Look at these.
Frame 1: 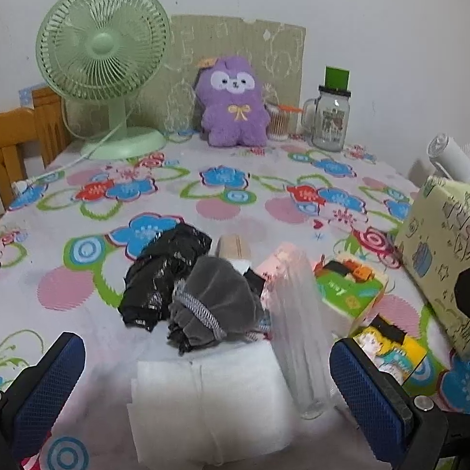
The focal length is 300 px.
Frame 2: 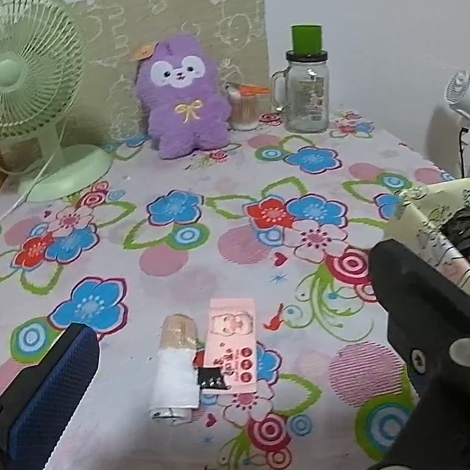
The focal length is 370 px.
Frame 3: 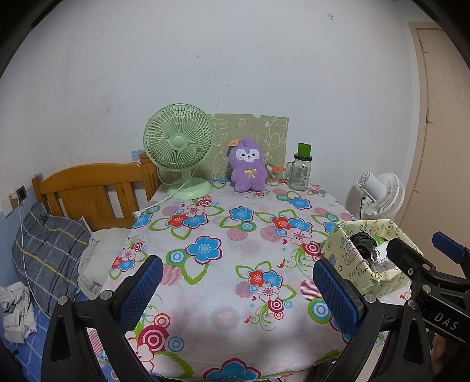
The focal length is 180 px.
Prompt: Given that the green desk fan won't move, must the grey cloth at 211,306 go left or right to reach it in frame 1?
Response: left

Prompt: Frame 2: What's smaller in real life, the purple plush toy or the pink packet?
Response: pink packet

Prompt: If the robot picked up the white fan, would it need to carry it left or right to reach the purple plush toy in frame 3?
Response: left

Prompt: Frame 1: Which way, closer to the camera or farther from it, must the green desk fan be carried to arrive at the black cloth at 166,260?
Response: closer

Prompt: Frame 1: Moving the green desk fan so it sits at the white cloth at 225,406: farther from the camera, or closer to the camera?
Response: closer

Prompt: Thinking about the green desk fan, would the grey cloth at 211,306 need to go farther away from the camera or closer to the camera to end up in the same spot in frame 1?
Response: farther

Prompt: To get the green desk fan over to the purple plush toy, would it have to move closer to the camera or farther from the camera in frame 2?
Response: farther

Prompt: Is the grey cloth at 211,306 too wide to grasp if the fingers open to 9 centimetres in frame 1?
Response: Nope

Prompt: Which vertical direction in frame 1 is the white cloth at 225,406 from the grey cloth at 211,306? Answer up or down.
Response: down

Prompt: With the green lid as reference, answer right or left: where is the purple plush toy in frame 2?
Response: left

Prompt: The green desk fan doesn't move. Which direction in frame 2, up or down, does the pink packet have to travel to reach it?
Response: up

